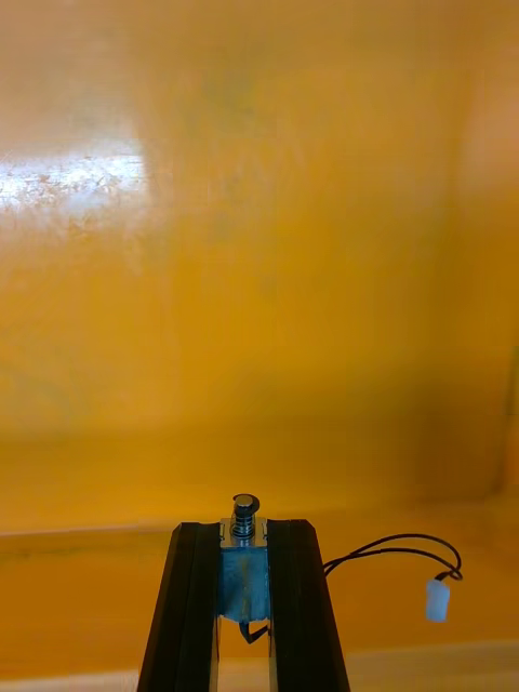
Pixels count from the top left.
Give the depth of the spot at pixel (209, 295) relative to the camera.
171 millimeters
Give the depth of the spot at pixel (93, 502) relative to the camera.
198 millimeters
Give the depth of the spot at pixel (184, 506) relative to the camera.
201 millimeters
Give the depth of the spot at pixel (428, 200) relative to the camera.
164 millimeters
